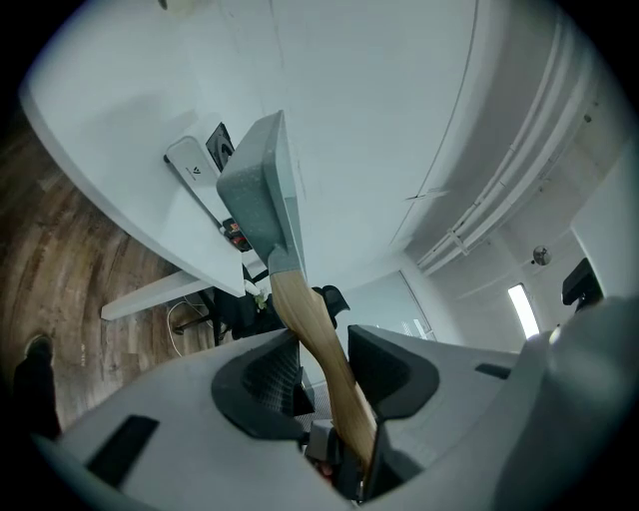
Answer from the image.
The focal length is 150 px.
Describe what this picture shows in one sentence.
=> A gripper with black fingers holds a tool with a curved wooden handle and a flat grey-green head, in a room with white surfaces and a wood-look floor.
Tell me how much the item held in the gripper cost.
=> I can't tell its price from a photo.
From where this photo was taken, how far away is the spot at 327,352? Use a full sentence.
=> The distance from the camera to the spot at 327,352 comes out to 0.095 meters.
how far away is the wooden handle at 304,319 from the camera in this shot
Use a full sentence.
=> From the lens, the wooden handle at 304,319 is about 0.097 meters away.
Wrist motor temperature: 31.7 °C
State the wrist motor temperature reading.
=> 31.7 °C
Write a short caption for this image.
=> Gripper holding a wooden-handled tool
